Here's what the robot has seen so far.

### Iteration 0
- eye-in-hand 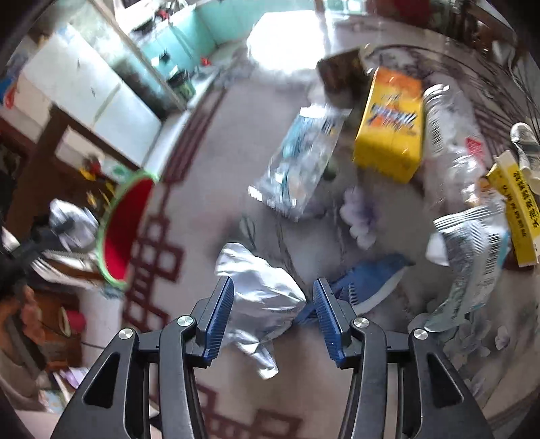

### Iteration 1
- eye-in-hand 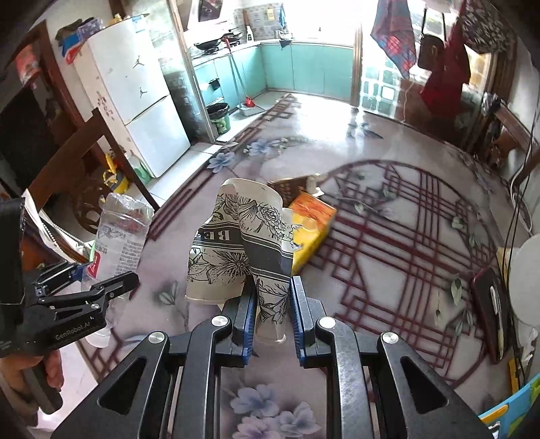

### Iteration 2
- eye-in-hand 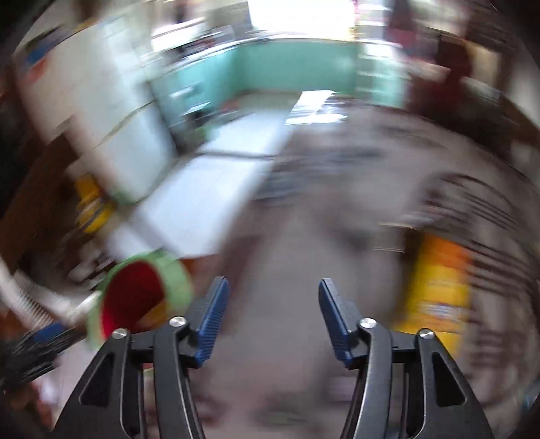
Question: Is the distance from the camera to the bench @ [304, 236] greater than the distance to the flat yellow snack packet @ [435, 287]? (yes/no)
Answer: yes

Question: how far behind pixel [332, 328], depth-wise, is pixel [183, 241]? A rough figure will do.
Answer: 43 inches

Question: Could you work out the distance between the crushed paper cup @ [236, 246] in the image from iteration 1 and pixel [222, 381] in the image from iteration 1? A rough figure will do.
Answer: 8 inches

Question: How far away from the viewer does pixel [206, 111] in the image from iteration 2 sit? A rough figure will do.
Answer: 73 inches

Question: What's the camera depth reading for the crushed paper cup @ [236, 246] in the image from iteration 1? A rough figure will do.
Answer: 5 inches

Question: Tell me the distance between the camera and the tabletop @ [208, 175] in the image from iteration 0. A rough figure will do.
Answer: 9 inches

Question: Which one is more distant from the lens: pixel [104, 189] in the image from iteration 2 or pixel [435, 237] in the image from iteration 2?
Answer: pixel [104, 189] in the image from iteration 2

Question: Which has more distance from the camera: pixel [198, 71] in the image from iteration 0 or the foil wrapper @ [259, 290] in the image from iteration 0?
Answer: pixel [198, 71] in the image from iteration 0

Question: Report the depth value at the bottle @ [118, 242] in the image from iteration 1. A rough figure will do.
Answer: 6 inches

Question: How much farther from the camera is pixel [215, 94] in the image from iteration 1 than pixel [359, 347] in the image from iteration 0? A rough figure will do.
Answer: 68 inches

